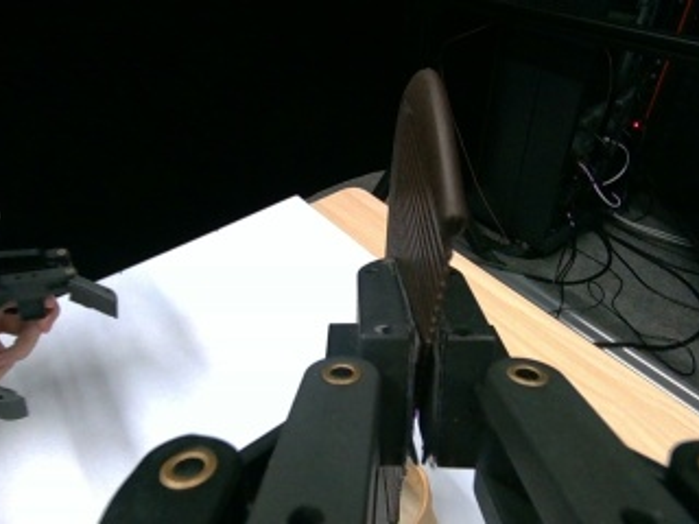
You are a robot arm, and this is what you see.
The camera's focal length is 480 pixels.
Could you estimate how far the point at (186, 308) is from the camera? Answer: 20.3 in
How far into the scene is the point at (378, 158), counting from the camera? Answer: 55.8 in
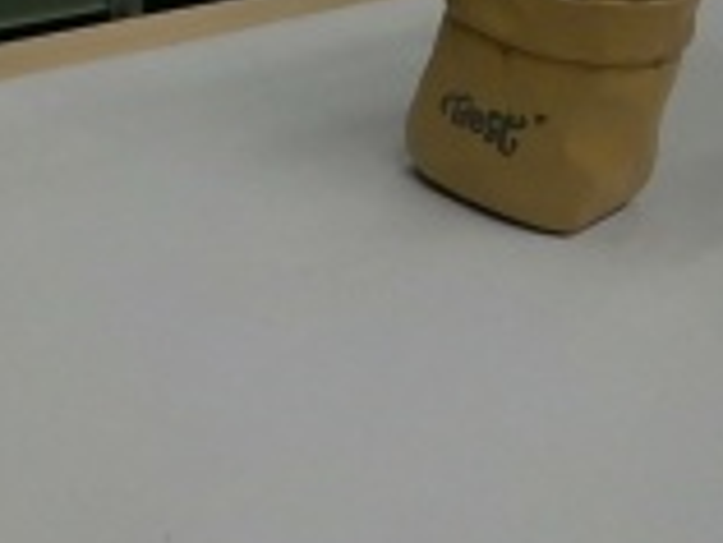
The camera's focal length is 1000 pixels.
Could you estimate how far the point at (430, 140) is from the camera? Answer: 14.0 in
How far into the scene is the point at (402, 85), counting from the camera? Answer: 18.0 in
